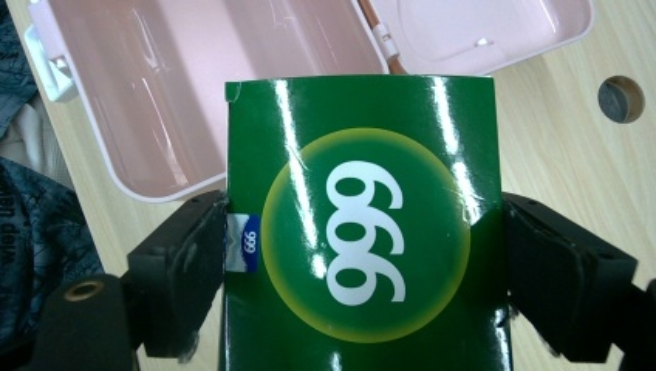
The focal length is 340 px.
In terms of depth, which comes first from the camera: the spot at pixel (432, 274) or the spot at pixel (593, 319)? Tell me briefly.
The nearer one is the spot at pixel (593, 319).
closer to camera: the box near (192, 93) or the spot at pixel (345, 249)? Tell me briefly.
The spot at pixel (345, 249) is nearer the lens.
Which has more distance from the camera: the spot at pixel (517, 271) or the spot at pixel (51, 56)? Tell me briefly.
I think the spot at pixel (51, 56).
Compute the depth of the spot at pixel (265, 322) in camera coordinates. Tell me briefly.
8.4 cm from the camera.
